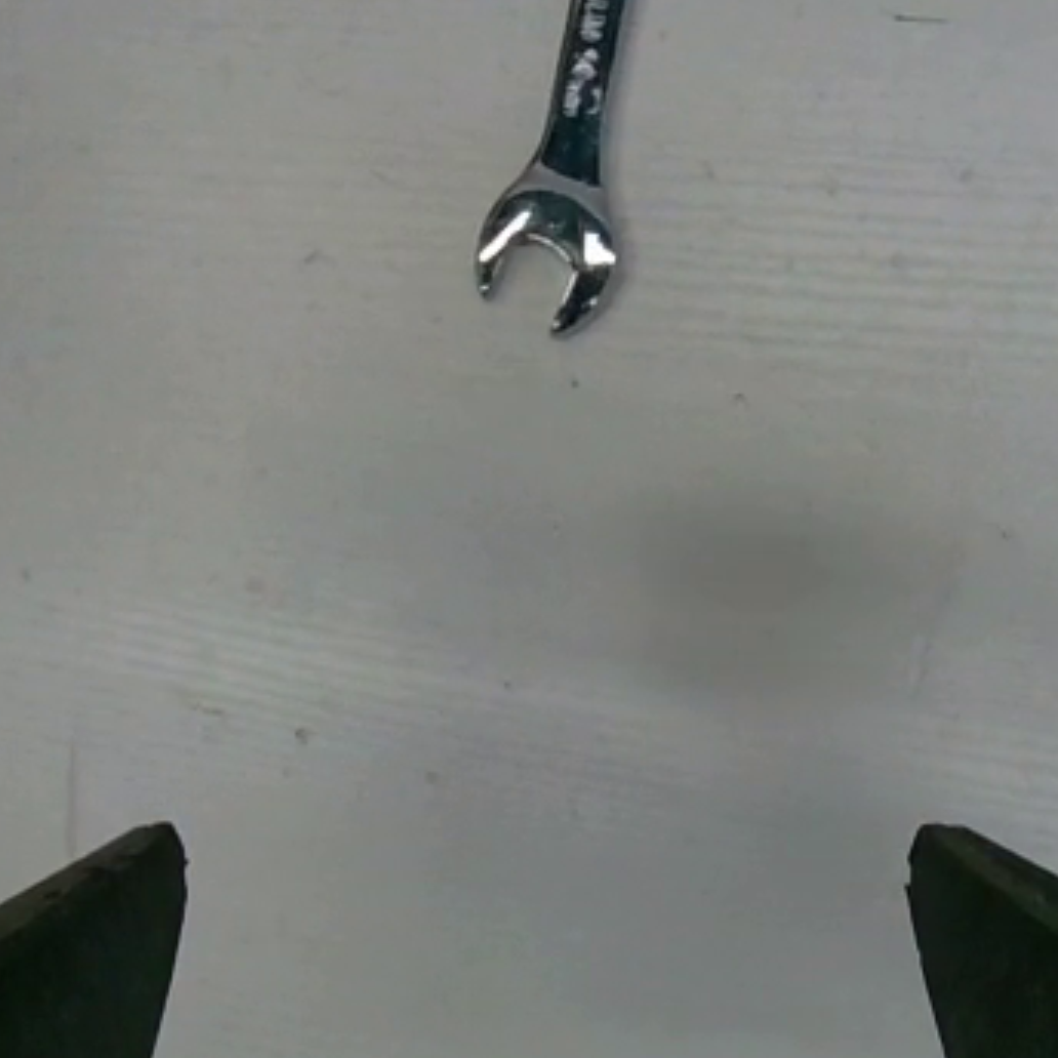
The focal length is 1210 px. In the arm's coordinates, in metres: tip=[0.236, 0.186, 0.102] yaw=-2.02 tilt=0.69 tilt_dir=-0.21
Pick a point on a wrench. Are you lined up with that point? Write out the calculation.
Wrench: pixel (552, 207)
Going straight down, the gripper lands at: (647, 687)
Gap right in the image: about -0.020 m
Gap up in the image: about 0.098 m
Image right, in the arm's axes = (cos(yaw), sin(yaw)) = (cos(-2.02), sin(-2.02)) = (-0.434, -0.901)
Image up, in the arm's axes = (-sin(yaw), cos(yaw)) = (0.901, -0.434)
Move = gap right * image right + gap up * image up = -0.020 * (-0.434, -0.901) + 0.098 * (0.901, -0.434) = (0.097, -0.025) m
New position = tip + move = (0.236, 0.186) + (0.097, -0.025) = (0.333, 0.161) m
Distance to move = sqrt(0.097^2 + (-0.025)^2) = 0.100 m
Lined up (within 0.02 m)? 0.100 >= 0.02, so no
